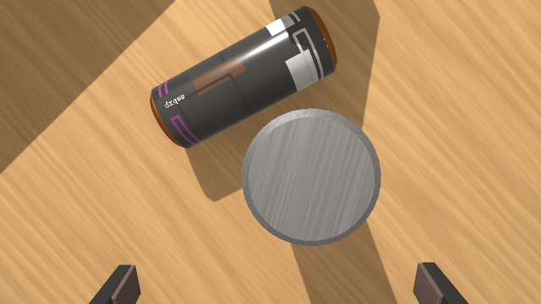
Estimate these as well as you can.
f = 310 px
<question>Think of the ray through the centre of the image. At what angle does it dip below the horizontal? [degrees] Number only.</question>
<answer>85</answer>
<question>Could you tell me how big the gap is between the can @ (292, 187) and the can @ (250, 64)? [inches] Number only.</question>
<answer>0.6</answer>
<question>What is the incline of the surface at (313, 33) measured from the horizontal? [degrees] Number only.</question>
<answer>0</answer>
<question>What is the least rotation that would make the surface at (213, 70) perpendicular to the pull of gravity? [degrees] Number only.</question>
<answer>25</answer>
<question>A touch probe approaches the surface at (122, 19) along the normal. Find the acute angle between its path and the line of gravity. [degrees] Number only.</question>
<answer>0</answer>
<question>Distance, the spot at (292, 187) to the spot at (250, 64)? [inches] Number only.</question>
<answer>4.0</answer>
